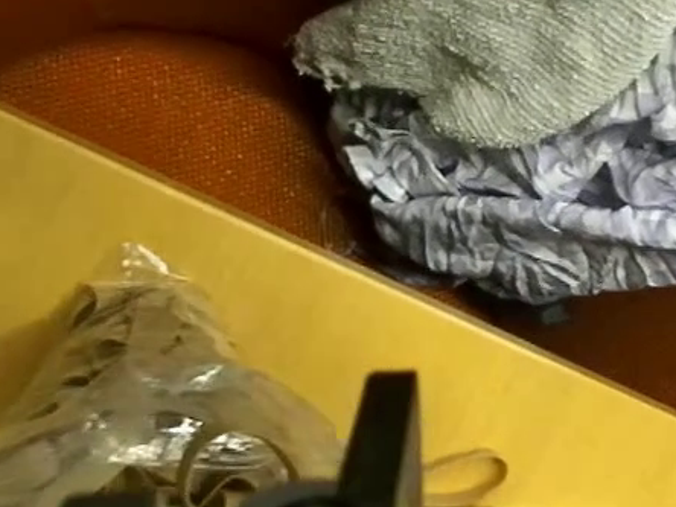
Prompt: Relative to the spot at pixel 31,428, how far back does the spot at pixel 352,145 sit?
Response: 316 mm

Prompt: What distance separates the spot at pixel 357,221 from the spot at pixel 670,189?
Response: 319 mm

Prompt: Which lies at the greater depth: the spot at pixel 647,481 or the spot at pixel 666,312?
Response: The spot at pixel 666,312

